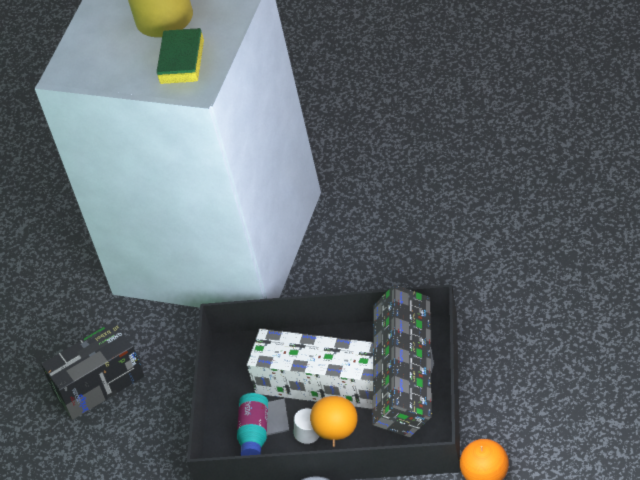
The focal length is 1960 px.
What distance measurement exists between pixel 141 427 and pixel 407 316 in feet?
1.50

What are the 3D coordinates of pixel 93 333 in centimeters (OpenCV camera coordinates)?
(-35.7, 14.7, 309.8)

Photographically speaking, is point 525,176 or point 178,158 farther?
point 525,176

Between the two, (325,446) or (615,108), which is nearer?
(325,446)

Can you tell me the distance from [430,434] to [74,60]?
0.77 metres

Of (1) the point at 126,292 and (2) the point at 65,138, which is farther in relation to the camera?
(1) the point at 126,292

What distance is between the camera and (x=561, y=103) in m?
3.37

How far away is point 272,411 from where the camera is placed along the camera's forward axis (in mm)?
3037

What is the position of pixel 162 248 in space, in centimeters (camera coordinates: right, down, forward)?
(-24.9, 1.3, 310.6)

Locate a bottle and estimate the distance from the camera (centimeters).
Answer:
(252, 423), 297.3 centimeters

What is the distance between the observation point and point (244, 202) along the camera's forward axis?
297.9 centimetres

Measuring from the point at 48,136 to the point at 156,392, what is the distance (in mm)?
637

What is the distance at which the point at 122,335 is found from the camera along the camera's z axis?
3.09 metres

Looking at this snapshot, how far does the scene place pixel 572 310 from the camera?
3080 mm

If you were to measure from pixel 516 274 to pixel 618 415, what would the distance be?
321mm

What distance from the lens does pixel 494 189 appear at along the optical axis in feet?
10.72

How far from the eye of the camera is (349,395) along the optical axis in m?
3.00

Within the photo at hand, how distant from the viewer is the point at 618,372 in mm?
2989
